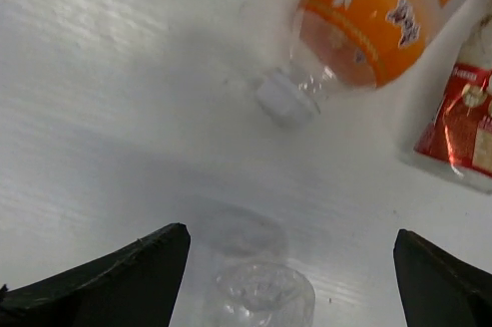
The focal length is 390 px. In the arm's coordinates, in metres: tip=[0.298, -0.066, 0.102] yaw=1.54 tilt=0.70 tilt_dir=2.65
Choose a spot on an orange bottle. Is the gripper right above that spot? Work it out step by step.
Orange bottle: at (370, 11)
Where the gripper would land: (243, 180)
Gap right in the picture ≈ 0.043 m
Gap up in the picture ≈ 0.085 m
Picture right, in the arm's axes = (cos(yaw), sin(yaw)) = (cos(1.54), sin(1.54)) = (0.031, 1.000)
Picture up, in the arm's axes = (-sin(yaw), cos(yaw)) = (-1.000, 0.031)
Move = gap right * picture right + gap up * picture up = 0.043 * (0.031, 1.000) + 0.085 * (-1.000, 0.031) = (-0.084, 0.046) m
New position = tip + move = (0.298, -0.066) + (-0.084, 0.046) = (0.214, -0.020) m
Distance to move = sqrt((-0.084)^2 + 0.046^2) = 0.096 m
Lined up (within 0.02 m)? 0.096 >= 0.02, so no
